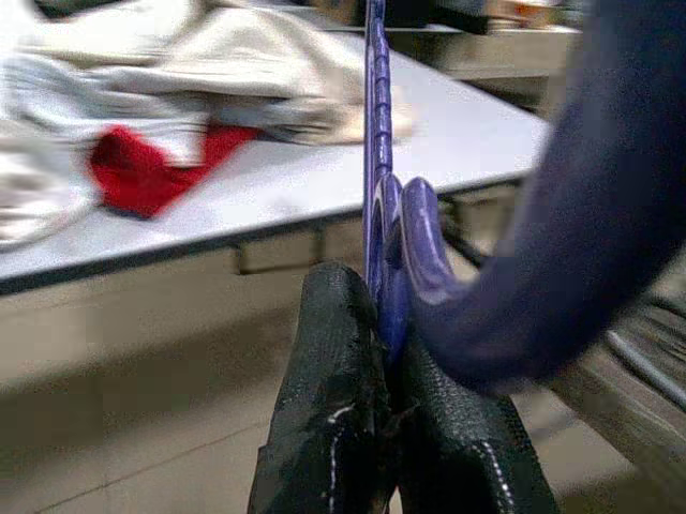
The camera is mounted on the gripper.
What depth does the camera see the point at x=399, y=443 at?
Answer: 65 mm
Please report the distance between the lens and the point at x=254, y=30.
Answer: 478 mm
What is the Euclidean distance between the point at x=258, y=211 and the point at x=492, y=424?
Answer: 335 mm
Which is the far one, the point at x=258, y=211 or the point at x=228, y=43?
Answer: The point at x=228, y=43
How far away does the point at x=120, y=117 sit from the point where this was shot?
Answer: 362 mm
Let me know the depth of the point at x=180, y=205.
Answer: 366 mm
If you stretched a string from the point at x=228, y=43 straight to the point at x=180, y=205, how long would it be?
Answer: 213 mm
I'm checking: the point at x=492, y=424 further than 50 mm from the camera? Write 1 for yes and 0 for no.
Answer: 1
